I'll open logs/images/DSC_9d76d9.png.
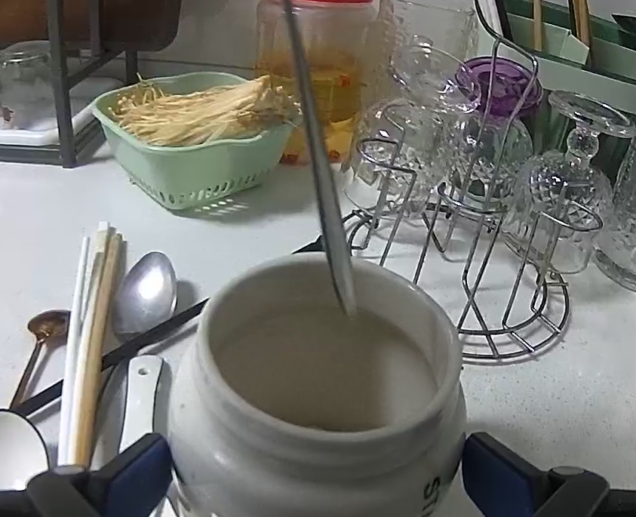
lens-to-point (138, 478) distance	0.107 meters
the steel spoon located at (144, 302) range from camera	0.293 meters
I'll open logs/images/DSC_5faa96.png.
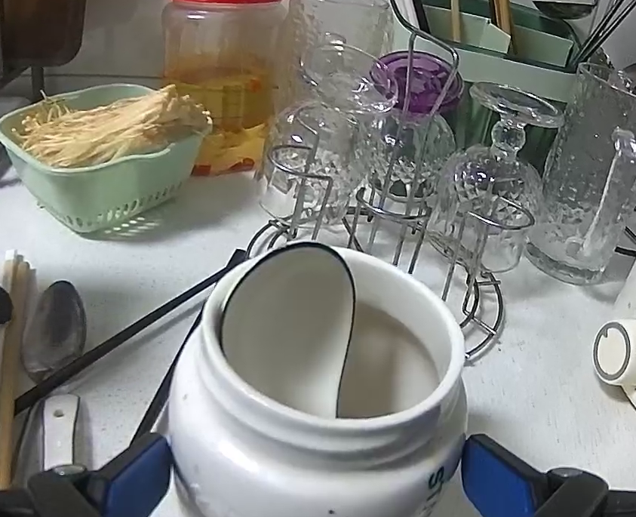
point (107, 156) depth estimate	0.344 meters
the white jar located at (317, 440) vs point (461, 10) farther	point (461, 10)
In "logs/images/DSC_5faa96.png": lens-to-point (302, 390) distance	0.152 meters
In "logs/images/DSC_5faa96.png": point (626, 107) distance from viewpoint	0.317 meters
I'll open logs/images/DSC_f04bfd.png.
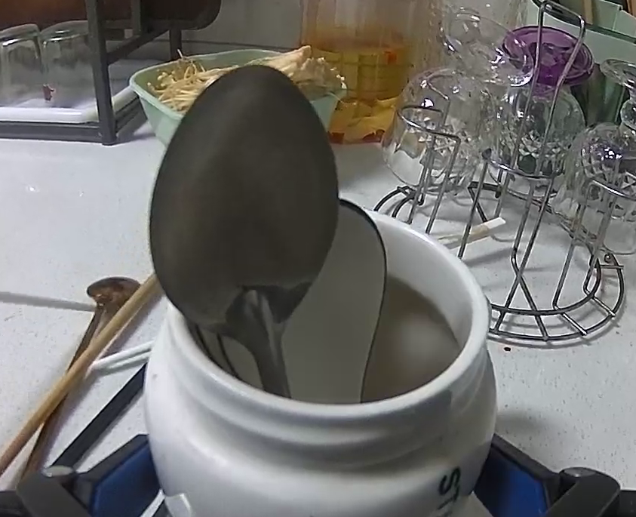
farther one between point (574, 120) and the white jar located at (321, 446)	point (574, 120)
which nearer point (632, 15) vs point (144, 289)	point (144, 289)
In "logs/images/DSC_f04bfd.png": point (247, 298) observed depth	0.090 meters
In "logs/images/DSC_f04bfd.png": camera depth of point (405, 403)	0.082 meters
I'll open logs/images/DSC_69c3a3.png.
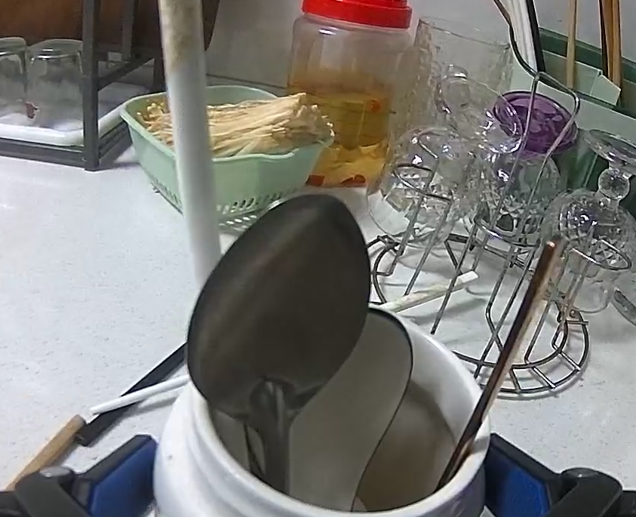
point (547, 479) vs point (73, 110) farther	point (73, 110)
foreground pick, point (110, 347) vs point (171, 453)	point (171, 453)
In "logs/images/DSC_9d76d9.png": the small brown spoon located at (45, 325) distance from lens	0.290 meters
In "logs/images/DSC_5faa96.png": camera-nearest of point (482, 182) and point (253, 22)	point (482, 182)
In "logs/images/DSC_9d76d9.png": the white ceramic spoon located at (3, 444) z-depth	0.213 meters
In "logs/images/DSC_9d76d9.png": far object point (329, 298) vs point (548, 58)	point (548, 58)
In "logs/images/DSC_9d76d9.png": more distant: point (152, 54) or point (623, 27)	point (152, 54)
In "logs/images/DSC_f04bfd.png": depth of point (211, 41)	0.558 meters
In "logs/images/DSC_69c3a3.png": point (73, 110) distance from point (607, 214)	0.453 meters
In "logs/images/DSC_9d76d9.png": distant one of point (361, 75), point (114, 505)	point (361, 75)
